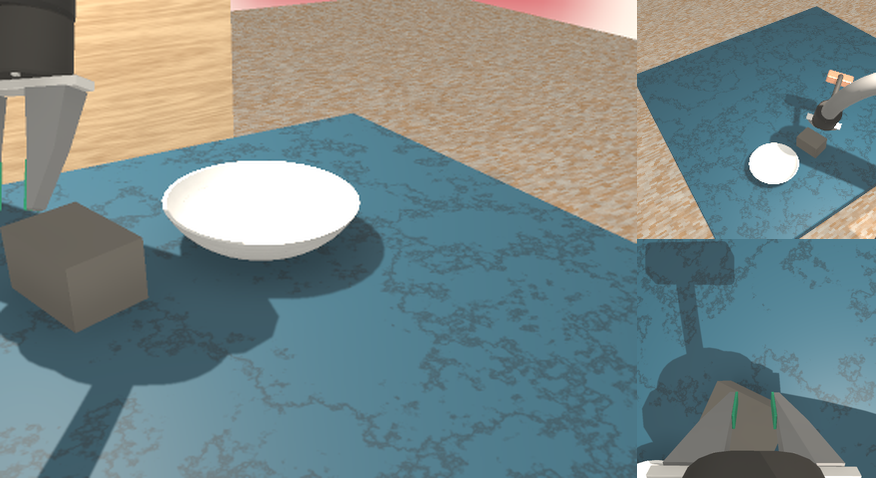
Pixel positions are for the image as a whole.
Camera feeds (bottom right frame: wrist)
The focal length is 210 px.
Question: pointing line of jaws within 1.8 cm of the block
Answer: no

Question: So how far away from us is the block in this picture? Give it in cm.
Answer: about 20 cm

